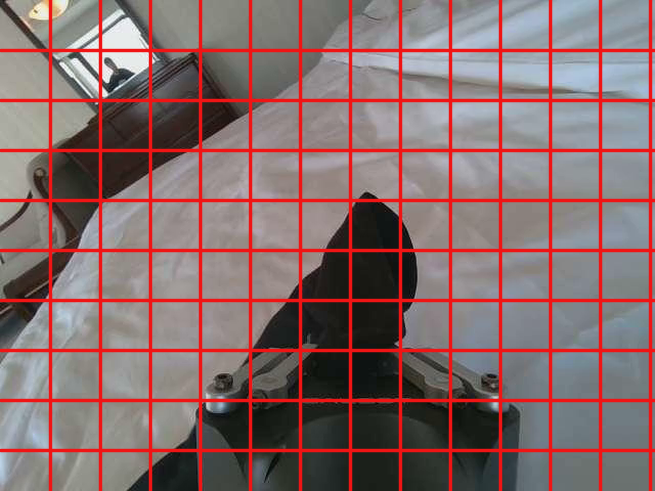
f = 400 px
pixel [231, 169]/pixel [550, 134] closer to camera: Pixel [550, 134]
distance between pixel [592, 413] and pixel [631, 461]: 2.9 cm
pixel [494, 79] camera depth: 57.6 cm
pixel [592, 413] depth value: 23.8 cm
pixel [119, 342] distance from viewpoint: 62.9 cm
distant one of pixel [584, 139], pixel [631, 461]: Pixel [584, 139]
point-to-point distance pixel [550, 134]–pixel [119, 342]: 66.3 cm
